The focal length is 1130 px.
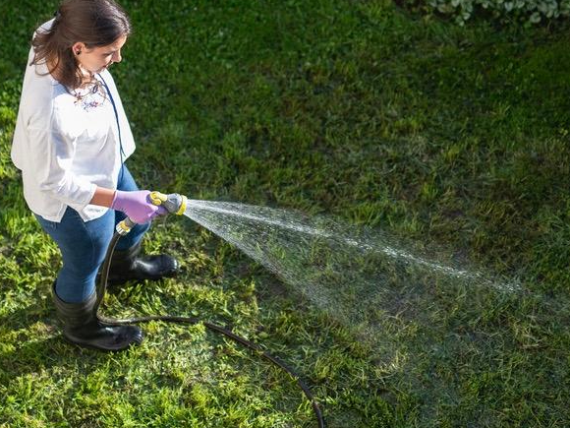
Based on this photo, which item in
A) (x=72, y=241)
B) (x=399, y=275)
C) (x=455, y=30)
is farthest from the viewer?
(x=455, y=30)

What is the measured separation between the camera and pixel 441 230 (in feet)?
19.1

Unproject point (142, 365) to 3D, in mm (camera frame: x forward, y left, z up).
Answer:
(5302, 667, -705)

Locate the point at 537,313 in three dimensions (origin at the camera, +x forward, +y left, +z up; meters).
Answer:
(5.47, -1.21, -0.48)

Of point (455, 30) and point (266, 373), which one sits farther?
point (455, 30)

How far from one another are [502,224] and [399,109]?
0.96m

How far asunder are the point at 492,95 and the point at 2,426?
320 cm

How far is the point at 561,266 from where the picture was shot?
563 cm

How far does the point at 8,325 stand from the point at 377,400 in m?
1.81

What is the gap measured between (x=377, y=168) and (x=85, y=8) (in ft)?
7.81

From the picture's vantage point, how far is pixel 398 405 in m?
5.12

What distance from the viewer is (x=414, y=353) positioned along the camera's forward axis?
17.5 ft

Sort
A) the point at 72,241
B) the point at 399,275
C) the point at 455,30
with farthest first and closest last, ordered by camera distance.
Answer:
the point at 455,30 > the point at 399,275 > the point at 72,241

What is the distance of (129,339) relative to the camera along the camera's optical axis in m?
5.34

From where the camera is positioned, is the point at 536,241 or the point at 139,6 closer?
the point at 536,241

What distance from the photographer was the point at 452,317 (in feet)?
17.9

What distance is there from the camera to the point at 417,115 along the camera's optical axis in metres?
6.31

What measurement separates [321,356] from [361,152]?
133 centimetres

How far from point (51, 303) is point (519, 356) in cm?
226

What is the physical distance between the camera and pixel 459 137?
6.22 m

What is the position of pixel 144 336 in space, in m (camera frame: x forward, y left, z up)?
(5.42, 0.67, -0.58)

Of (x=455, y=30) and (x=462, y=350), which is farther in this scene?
(x=455, y=30)

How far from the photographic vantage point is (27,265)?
5.70 m
